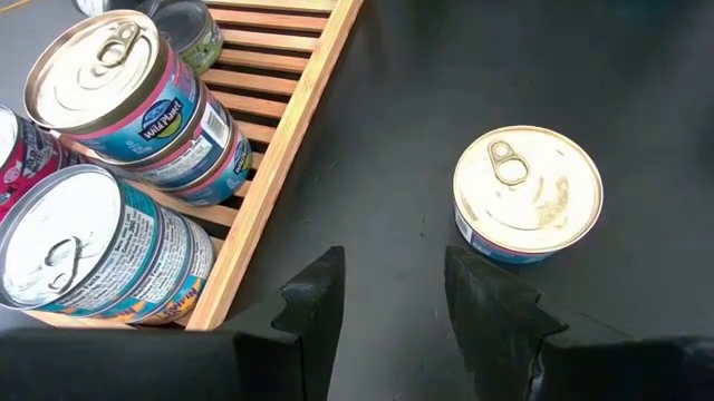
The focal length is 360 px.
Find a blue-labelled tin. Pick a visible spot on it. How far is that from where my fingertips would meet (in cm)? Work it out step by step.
Where the fingertips would meet: at (393, 267), depth: about 11.0 cm
Blue-labelled tin: at (528, 195), depth: about 21.2 cm
Forward = object depth - fingertip depth = 21.2 - 11.0 = 10.2 cm
Right of the fingertips: about 8.9 cm
Down from the fingertips: about -2.4 cm
Distance = sqrt(forward^2 + right^2 + down^2) = sqrt(10.2^2 + 8.9^2 + (-2.4)^2) = 13.7 cm
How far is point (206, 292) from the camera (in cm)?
25.5
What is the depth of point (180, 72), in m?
0.217
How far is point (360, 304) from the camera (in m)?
0.252
